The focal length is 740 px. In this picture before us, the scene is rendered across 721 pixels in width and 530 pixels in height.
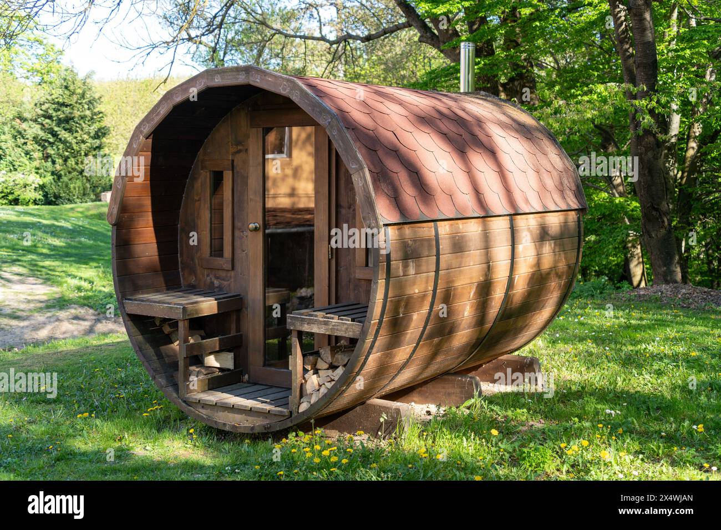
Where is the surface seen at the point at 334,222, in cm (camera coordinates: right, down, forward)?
(-23, -37, 637)

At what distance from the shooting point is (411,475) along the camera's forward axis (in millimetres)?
4941

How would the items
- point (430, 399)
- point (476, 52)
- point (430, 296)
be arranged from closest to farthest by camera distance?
point (430, 296), point (430, 399), point (476, 52)

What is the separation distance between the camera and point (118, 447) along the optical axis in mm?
5875

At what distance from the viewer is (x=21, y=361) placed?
946cm

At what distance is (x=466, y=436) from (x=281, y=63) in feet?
62.2

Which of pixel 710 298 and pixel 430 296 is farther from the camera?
pixel 710 298

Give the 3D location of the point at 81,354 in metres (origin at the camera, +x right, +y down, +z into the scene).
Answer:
(-3.70, 1.19, 9.88)

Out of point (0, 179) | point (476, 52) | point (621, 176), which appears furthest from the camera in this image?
point (0, 179)

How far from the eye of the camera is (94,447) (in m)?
5.89

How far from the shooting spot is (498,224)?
605cm

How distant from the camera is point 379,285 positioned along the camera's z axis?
16.0ft

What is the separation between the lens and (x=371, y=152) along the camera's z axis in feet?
16.8

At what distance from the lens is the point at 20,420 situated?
6.66 metres

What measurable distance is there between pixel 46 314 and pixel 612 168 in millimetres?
10902

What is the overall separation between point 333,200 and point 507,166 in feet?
5.08

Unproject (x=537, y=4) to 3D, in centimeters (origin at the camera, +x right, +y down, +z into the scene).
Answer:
(329, -484, 1380)

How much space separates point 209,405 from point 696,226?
14.5 m

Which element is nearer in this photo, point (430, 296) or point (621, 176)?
point (430, 296)

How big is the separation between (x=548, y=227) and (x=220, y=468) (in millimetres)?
3607

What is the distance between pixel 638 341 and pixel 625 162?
783cm

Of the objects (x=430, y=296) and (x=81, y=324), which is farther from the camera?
(x=81, y=324)
